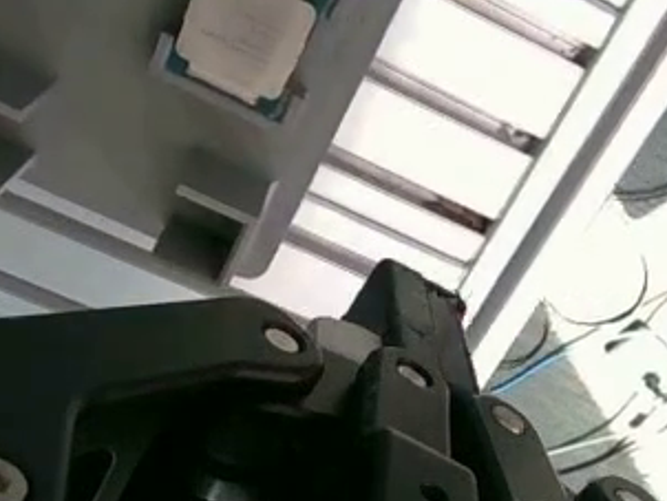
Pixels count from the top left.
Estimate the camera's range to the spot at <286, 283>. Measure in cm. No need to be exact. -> 40
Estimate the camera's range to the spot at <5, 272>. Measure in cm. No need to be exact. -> 40
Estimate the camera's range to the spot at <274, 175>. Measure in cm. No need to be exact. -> 37
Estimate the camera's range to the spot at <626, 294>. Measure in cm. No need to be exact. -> 132
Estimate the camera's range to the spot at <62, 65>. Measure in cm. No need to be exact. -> 35
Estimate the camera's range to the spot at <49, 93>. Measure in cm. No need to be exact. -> 35
